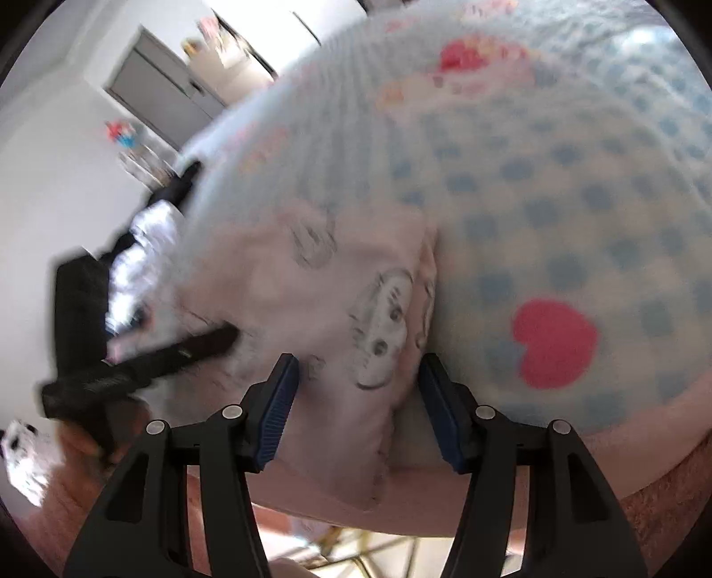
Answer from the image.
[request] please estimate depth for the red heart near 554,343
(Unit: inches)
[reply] 2.9
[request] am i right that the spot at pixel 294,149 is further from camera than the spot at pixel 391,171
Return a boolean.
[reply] True
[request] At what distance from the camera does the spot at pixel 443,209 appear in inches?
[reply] 4.8
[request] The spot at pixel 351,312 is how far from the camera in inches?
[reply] 4.4
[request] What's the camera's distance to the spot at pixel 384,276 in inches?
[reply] 4.3
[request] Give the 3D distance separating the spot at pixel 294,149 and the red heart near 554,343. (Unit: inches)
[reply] 13.2
